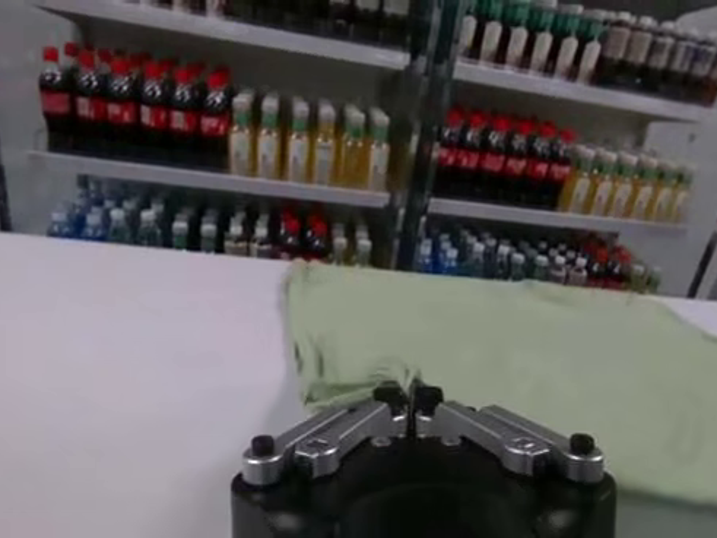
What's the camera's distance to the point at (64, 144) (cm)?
That's 119.7 cm.

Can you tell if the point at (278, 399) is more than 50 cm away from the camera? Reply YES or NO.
NO

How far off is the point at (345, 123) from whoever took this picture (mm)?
About 1290 mm.

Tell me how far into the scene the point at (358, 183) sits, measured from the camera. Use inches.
The point at (358, 183) sits about 52.3 in away.

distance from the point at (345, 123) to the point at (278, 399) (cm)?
roughly 103.4 cm

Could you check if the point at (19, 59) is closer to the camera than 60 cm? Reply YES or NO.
NO

